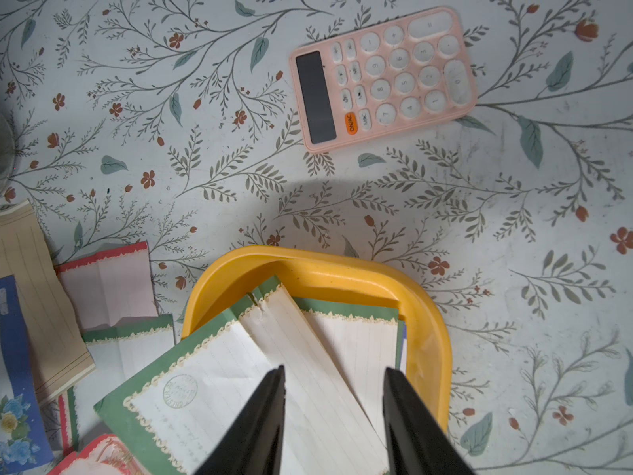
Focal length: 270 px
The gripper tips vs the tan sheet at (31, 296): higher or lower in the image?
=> Lower
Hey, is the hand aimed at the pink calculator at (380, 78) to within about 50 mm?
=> No
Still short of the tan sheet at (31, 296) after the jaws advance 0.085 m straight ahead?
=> Yes
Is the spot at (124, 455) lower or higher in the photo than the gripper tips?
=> Lower
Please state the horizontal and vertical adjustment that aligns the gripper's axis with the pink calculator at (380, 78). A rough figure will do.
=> Right: 0.03 m, then up: 0.10 m
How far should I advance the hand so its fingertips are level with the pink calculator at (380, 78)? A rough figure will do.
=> 0.18 m
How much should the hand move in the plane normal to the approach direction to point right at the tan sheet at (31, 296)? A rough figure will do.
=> Left: 0.30 m, then down: 0.08 m
